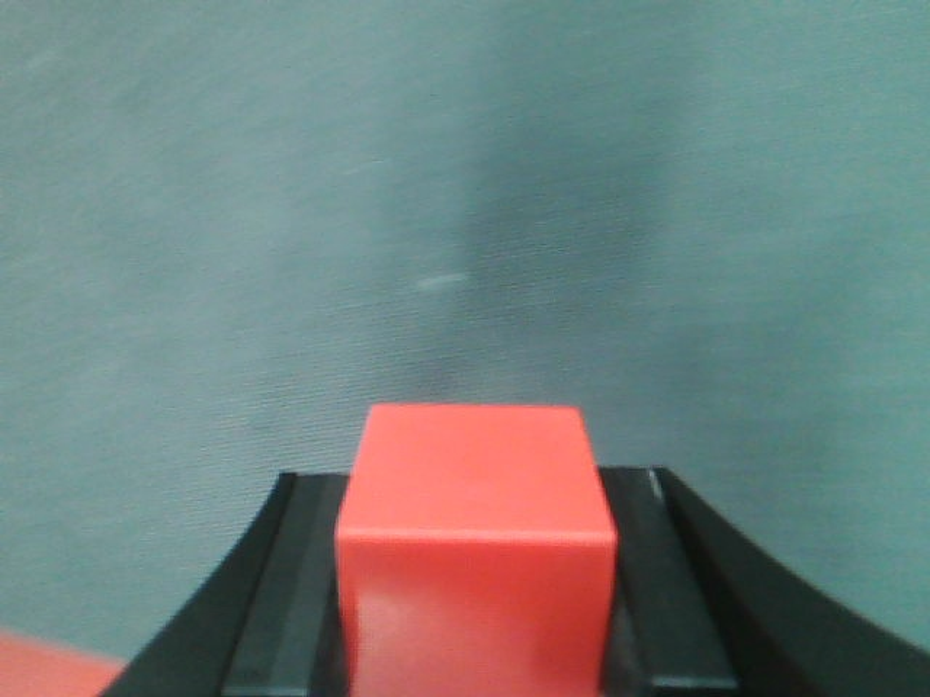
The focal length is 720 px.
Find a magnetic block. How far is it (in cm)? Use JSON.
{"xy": [475, 533], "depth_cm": 8.3}
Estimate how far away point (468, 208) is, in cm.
21.7
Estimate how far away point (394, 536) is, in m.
0.083
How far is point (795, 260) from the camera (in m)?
0.208
